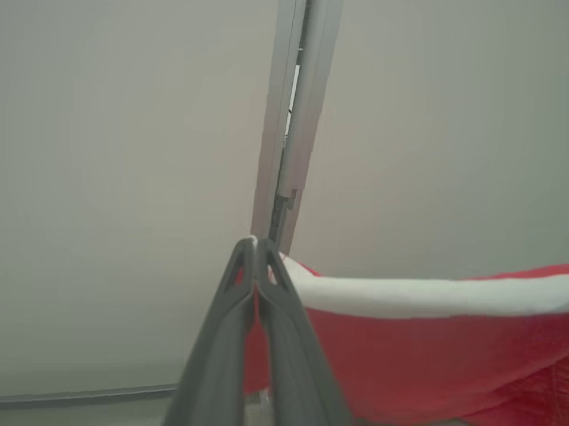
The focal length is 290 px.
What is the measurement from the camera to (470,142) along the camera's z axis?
485 mm

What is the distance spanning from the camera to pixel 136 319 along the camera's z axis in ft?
1.40

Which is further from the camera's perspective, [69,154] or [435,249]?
[435,249]

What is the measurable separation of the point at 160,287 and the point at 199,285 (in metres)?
0.06

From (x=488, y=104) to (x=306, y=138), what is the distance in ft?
0.98

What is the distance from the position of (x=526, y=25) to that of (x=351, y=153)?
0.31 metres

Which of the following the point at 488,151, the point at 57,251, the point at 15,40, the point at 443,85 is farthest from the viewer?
the point at 488,151

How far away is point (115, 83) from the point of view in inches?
11.58

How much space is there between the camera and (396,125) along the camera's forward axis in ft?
1.42

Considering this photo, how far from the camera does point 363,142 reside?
0.43 metres

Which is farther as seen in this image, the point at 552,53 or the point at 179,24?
the point at 552,53

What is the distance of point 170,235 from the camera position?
15.22 inches

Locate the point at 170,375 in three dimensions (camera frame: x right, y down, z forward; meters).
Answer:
(-0.210, 0.302, 0.502)

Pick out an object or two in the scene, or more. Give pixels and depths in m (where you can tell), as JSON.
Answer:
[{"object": "garment", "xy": [449, 349]}, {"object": "grey upright post", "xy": [296, 118], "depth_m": 0.383}]

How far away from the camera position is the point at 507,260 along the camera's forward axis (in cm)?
65.8

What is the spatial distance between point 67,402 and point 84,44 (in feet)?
1.81

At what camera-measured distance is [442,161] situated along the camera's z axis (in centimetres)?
48.5

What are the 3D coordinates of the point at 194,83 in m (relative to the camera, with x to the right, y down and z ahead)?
(-0.101, -0.145, 0.320)
